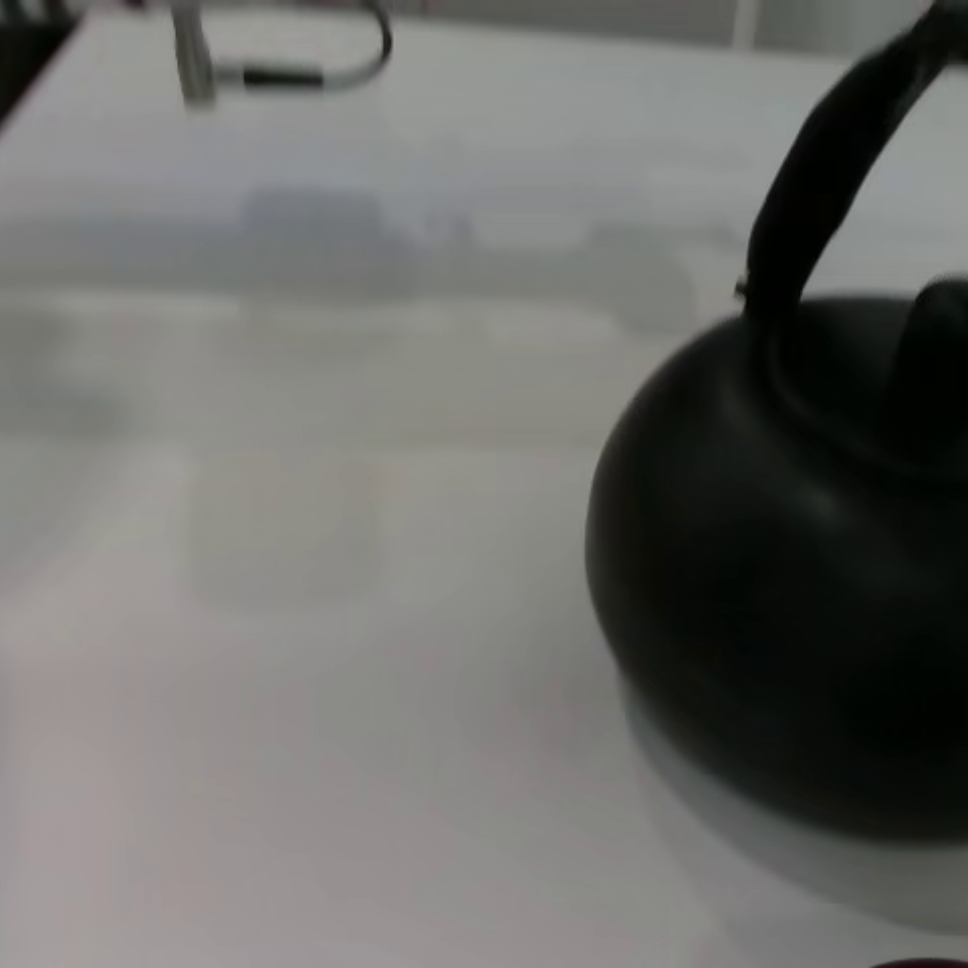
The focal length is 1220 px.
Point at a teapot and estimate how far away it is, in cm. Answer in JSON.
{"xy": [888, 583], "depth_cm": 21.6}
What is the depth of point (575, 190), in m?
0.517
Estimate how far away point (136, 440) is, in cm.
34.5
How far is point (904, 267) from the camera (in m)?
0.491
